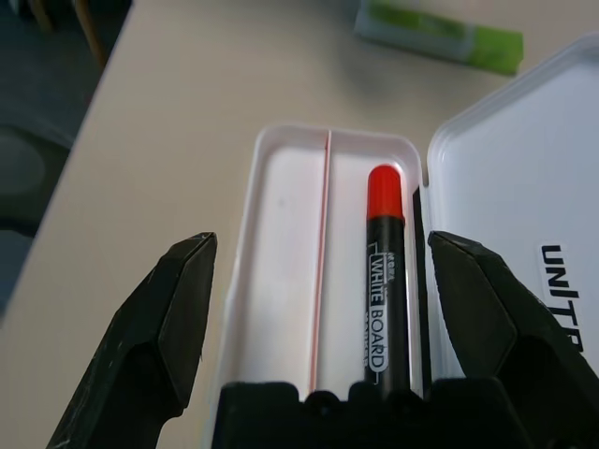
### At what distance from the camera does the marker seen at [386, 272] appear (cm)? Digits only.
16.4

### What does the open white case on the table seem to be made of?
It seems to be made of hard plastic.

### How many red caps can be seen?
Just one

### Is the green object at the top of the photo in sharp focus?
No, it looks blurry.

